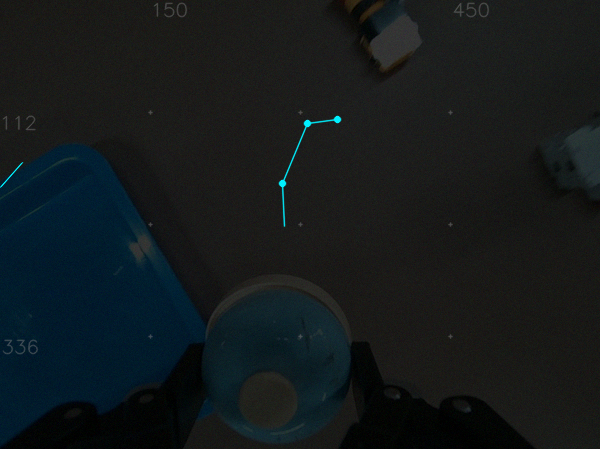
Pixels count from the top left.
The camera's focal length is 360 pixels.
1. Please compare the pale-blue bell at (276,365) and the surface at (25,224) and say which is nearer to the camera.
The pale-blue bell at (276,365).
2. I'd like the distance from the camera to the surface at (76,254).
33.6 cm.
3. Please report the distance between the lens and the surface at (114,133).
32.5 cm.
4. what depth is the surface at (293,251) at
32.7 cm.
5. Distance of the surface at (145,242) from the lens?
30.2 cm.
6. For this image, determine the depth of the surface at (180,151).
32.3 cm.
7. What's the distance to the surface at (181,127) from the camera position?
32.1 cm.
